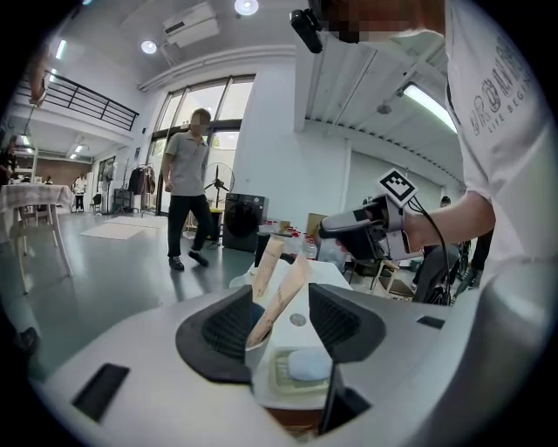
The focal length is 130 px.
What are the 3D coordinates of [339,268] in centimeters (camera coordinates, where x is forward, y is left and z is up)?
(214.3, -105.6, -81.9)

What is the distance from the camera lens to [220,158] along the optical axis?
9.363 ft

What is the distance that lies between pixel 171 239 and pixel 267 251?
1326 millimetres

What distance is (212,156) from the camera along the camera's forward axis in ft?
9.427

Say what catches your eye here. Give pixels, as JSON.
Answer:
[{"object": "tan paper sleeve", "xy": [283, 297]}]

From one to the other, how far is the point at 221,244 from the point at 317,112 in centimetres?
293.9

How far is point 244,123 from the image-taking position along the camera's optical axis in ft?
7.996

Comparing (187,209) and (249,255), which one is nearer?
(187,209)

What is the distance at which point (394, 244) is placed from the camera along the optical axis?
0.180 meters

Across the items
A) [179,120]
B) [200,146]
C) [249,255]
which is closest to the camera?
[200,146]

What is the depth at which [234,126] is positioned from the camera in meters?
2.689

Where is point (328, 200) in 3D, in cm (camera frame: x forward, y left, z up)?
(252.6, -96.8, 43.6)

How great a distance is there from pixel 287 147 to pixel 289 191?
0.896 metres

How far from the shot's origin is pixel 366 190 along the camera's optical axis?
2.551 metres

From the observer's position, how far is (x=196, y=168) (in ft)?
3.573

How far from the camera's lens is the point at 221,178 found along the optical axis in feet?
9.006

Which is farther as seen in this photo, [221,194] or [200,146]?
[221,194]

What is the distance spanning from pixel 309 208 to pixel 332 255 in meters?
1.005
